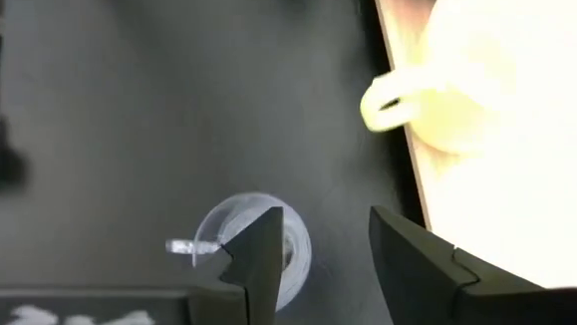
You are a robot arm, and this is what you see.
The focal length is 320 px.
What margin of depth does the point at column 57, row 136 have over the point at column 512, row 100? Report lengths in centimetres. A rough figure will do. Roughly 16 cm.
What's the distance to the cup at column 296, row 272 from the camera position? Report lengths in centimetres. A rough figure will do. Roughly 26 cm.
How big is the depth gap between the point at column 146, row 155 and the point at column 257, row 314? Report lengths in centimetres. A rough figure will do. Roughly 23 cm.
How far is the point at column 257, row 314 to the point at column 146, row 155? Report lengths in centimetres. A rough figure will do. Roughly 27 cm.
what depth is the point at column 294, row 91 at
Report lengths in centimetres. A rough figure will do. Roughly 30 cm.
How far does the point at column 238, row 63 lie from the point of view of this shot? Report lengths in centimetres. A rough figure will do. Roughly 31 cm.
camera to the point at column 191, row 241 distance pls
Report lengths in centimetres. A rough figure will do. Roughly 28 cm.
